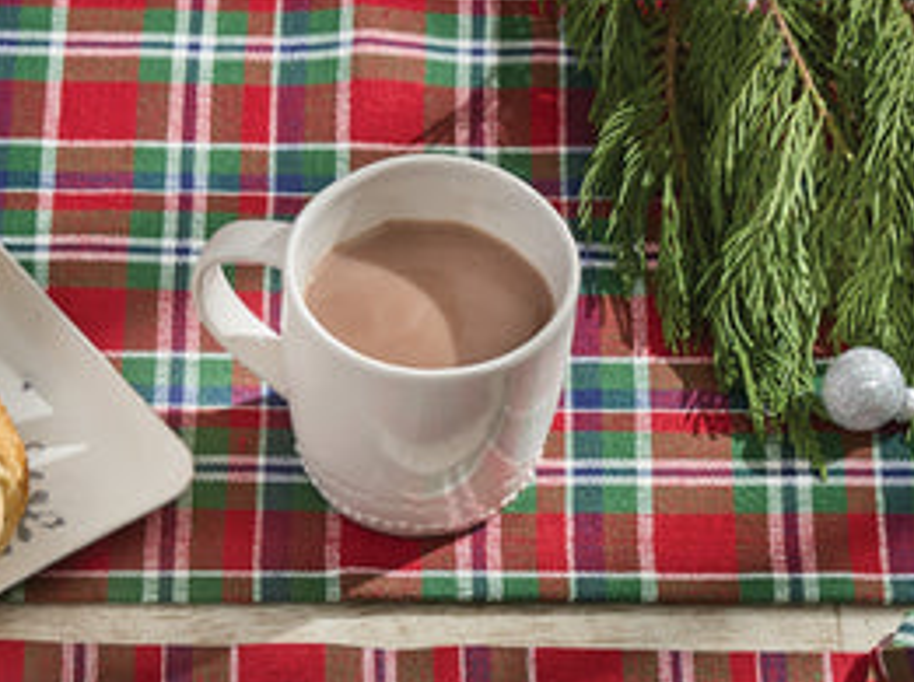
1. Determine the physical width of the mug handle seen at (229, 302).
Approximately 3.0 cm.
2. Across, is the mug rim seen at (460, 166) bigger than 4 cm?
Yes.
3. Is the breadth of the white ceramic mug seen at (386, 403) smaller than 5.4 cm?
No.
